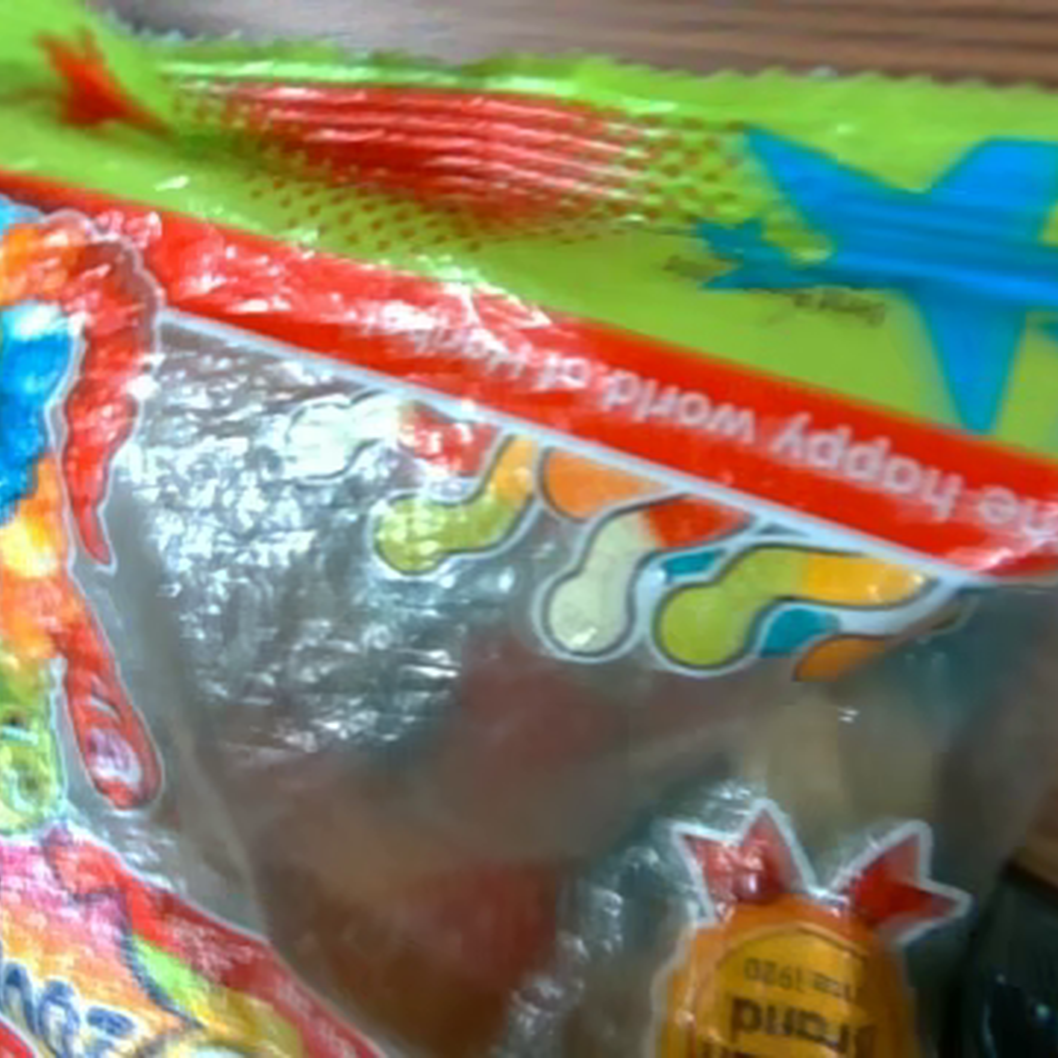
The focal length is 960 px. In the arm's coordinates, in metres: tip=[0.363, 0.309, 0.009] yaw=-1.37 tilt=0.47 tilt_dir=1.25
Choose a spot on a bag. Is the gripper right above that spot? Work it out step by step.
Bag: at (601, 439)
Going straight down, the gripper lands at: (451, 874)
Offset right in the picture ≈ 0.012 m
Offset up in the picture ≈ 0.043 m
Picture right, in the arm's axes = (cos(yaw), sin(yaw)) = (cos(-1.37), sin(-1.37)) = (0.199, -0.980)
Picture up, in the arm's axes = (-sin(yaw), cos(yaw)) = (0.980, 0.199)
Move = offset right · picture right + offset up · picture up = 0.012 · (0.199, -0.980) + 0.043 · (0.980, 0.199) = (0.045, -0.003) m
Goal = tip + move = (0.363, 0.309) + (0.045, -0.003) = (0.408, 0.306) m
Length of the move = √(0.045² + (-0.003)²) = 0.045 m
Lined up (within 0.02 m)? 0.045 ≥ 0.02, so no
